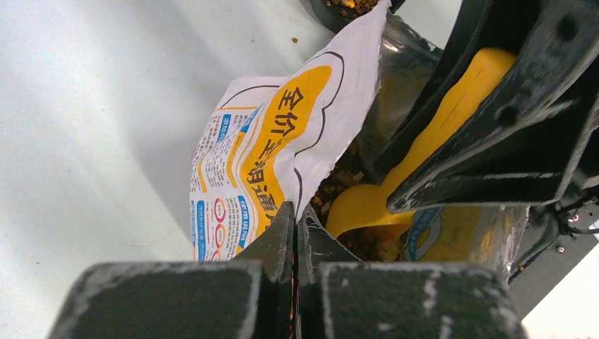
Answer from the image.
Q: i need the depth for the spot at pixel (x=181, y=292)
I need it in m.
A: Roughly 0.032 m from the viewpoint.
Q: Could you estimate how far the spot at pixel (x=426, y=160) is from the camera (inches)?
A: Looks like 6.1 in.
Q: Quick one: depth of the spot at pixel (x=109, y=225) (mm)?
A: The camera is 379 mm from the spot at pixel (x=109, y=225).
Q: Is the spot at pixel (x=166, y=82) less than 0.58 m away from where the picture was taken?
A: yes
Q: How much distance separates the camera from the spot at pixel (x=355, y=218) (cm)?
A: Roughly 21.0 cm.
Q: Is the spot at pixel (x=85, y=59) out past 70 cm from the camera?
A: no
